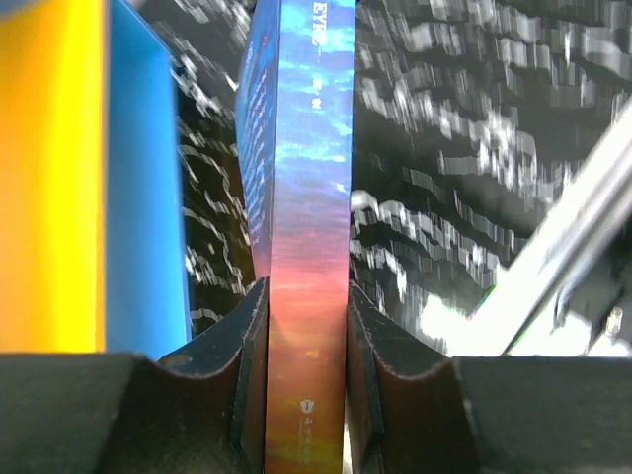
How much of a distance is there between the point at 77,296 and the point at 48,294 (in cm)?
3.4

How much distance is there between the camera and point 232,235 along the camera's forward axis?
47.4cm

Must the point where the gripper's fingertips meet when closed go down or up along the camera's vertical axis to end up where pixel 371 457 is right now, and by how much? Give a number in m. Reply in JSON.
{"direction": "down", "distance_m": 0.025}

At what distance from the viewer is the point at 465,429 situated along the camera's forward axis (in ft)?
0.127

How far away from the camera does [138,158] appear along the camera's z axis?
0.529 metres

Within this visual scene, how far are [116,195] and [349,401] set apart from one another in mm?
514

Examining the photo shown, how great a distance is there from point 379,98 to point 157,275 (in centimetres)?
34.7

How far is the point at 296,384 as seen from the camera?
11.4 cm

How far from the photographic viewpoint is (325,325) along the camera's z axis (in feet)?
0.377

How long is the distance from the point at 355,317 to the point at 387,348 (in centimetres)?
2.2

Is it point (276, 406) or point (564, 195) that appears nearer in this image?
point (276, 406)

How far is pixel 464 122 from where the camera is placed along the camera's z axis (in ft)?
1.397

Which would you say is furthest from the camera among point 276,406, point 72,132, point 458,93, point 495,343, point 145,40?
point 145,40

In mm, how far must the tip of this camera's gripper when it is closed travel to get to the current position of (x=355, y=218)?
292

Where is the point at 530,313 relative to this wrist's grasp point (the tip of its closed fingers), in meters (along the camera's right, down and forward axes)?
(0.206, 0.050, 0.216)

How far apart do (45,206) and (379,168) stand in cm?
34.8

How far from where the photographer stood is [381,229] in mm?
422

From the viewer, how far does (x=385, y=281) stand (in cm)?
40.6

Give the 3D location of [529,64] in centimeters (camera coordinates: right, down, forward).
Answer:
(23.5, -19.5, 42.2)

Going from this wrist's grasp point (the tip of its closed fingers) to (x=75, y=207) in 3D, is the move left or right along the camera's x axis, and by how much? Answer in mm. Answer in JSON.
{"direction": "left", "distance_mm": 229}

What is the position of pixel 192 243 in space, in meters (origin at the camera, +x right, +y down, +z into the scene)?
(-0.159, 0.004, 0.487)

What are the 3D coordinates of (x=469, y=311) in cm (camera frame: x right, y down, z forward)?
(14.9, 6.9, 37.6)

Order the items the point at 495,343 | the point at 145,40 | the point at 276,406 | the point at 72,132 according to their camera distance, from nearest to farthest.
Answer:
1. the point at 276,406
2. the point at 495,343
3. the point at 72,132
4. the point at 145,40

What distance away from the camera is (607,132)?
382 millimetres

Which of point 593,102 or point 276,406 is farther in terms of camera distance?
point 593,102

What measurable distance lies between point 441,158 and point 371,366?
1.265 feet
